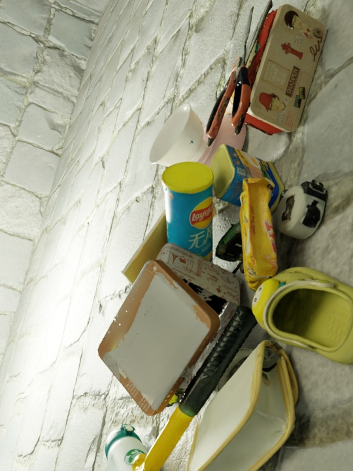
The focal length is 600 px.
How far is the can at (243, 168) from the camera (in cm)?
86.4
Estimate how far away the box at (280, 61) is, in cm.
87.9
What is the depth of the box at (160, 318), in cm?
81.5
